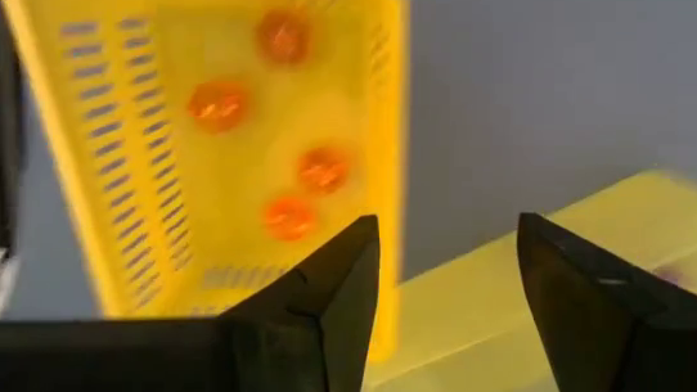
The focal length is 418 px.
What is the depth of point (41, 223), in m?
0.210
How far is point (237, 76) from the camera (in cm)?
18.1
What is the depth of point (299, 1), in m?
0.168
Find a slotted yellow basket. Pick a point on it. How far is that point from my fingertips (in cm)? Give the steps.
Where the fingertips would meet: at (449, 240), depth: about 10.9 cm
Slotted yellow basket: at (192, 133), depth: about 19.0 cm
Forward = object depth - fingertip depth = 19.0 - 10.9 = 8.1 cm
Right of the fingertips: about -11.0 cm
Down from the fingertips: about -3.5 cm
Straight-line distance = sqrt(forward^2 + right^2 + down^2) = sqrt(8.1^2 + (-11.0)^2 + (-3.5)^2) = 14.1 cm
